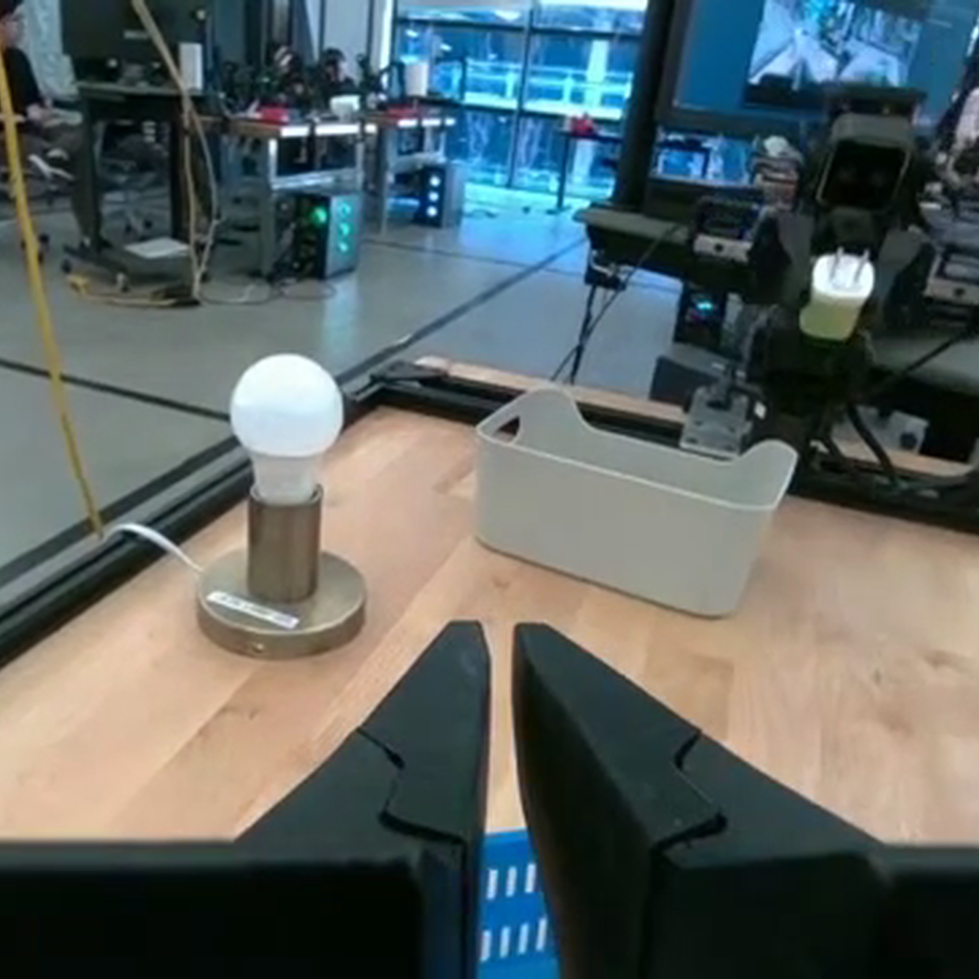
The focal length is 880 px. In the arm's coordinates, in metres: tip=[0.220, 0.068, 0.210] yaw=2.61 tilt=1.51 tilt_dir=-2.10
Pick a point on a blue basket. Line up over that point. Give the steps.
Blue basket: pixel (512, 909)
Going straight down, the gripper lands: below the picture
Error right in the picture ≈ 0.038 m
Error up in the picture ≈ 0.133 m
Picture right, in the arm's axes = (cos(yaw), sin(yaw)) = (cos(2.61), sin(2.61)) = (-0.862, 0.507)
Picture up, in the arm's axes = (-sin(yaw), cos(yaw)) = (-0.507, -0.862)
Move = error right * picture right + error up * picture up = 0.038 * (-0.862, 0.507) + 0.133 * (-0.507, -0.862) = (-0.100, -0.095) m
New position = tip + move = (0.220, 0.068) + (-0.100, -0.095) = (0.120, -0.027) m
Distance to move = sqrt((-0.100)^2 + (-0.095)^2) = 0.138 m
Lined up to begin with (within 0.02 m)? 0.138 >= 0.02, so no
